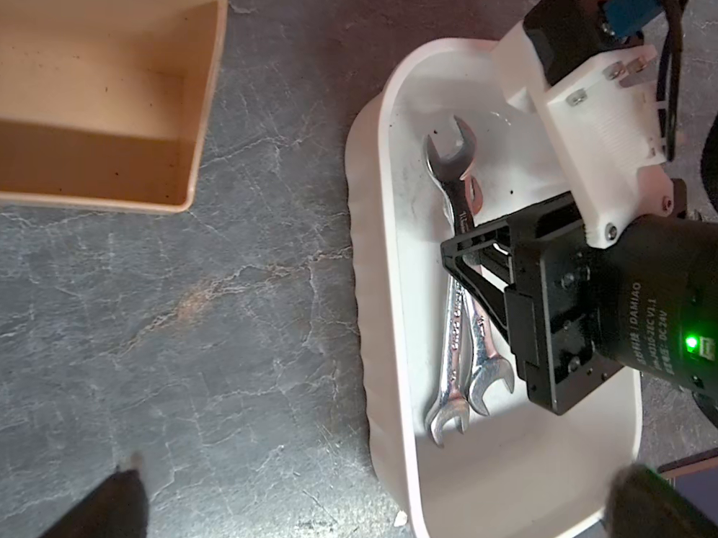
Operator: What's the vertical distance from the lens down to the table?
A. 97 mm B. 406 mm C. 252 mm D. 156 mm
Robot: C. 252 mm
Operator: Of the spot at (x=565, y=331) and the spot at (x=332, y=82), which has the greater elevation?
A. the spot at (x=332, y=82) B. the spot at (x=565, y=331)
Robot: B. the spot at (x=565, y=331)
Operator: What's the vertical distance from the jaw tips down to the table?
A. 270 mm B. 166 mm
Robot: B. 166 mm
